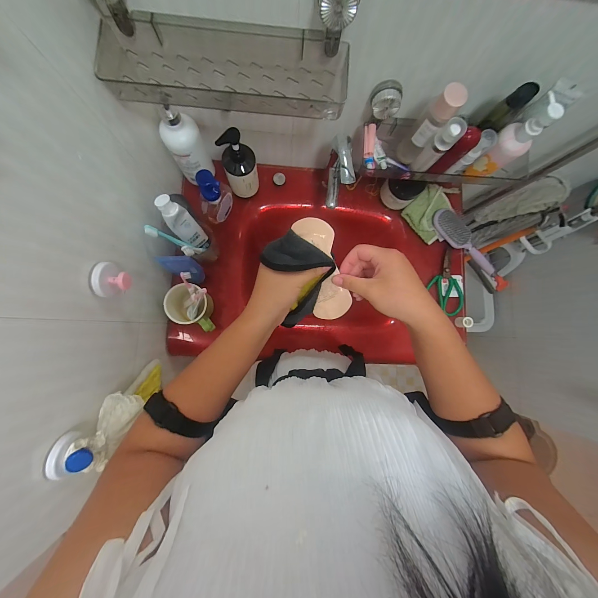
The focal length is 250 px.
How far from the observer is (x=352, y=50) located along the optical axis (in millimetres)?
408

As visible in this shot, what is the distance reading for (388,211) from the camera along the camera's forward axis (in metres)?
0.731

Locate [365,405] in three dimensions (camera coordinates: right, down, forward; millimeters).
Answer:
(66, 106, 250)

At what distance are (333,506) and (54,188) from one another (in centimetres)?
45.0

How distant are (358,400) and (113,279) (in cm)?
40.7

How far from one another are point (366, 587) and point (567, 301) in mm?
1168

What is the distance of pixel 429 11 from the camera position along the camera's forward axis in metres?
0.356

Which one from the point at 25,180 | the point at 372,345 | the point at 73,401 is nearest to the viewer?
the point at 25,180

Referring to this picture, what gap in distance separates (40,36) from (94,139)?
0.353ft

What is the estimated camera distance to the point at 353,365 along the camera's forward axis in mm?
431

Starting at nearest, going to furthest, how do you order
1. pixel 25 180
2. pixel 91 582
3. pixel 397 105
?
pixel 91 582
pixel 25 180
pixel 397 105

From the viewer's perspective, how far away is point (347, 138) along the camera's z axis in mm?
536

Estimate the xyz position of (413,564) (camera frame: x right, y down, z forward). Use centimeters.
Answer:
(6.6, 15.4, 14.6)

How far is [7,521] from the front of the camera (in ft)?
0.896

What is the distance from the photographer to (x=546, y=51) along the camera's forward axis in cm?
39.5

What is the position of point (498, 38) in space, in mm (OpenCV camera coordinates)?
(305, -397, 385)

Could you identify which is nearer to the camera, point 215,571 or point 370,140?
point 215,571

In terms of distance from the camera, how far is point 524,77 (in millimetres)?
436

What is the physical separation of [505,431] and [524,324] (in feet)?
3.204

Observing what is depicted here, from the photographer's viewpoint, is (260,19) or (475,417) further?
(260,19)

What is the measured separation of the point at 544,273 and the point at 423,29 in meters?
0.965

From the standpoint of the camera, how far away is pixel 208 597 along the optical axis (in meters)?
0.141

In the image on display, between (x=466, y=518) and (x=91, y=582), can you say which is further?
(x=466, y=518)
